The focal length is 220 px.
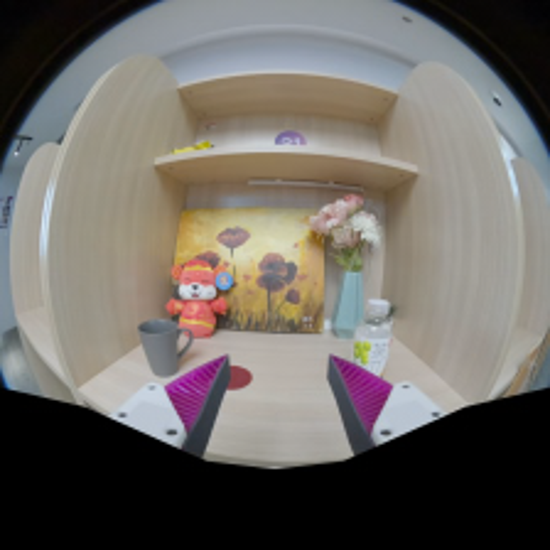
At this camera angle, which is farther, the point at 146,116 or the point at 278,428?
the point at 146,116

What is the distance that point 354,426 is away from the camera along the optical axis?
0.078 meters

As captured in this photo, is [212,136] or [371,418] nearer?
[371,418]

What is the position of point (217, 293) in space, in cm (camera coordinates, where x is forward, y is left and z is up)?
(66.3, 18.5, -6.0)

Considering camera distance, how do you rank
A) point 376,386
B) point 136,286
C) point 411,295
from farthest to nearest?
point 411,295 > point 136,286 > point 376,386

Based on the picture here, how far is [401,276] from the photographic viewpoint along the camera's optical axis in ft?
1.931

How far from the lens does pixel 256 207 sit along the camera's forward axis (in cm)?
69.2

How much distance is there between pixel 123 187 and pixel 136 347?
1.335 ft

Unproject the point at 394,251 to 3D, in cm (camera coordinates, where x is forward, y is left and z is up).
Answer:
(64.1, -39.7, 7.6)

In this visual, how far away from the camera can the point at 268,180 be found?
68.2 centimetres

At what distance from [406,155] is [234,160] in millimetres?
516

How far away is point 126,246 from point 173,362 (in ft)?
0.965

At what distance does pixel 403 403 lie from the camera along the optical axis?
0.073 meters

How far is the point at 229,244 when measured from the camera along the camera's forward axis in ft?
2.234

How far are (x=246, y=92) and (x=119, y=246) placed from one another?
64.0cm

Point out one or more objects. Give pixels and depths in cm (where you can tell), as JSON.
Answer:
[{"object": "light wooden desk", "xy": [276, 394], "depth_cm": 34.7}, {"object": "orange fox toy", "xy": [197, 300], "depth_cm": 58.2}, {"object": "red round coaster", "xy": [234, 379]}, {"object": "shelf", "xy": [276, 163], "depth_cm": 53.9}, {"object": "grey mug", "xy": [163, 344], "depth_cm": 34.2}]

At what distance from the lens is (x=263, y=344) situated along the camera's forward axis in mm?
567

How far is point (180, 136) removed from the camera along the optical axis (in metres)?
0.582
